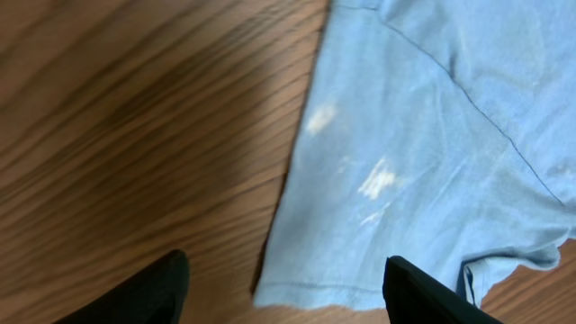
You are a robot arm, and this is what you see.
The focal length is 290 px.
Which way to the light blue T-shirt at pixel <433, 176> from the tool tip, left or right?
Right
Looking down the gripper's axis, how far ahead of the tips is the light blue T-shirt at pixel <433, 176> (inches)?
3.4 in
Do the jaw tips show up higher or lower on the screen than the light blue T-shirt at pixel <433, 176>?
Lower
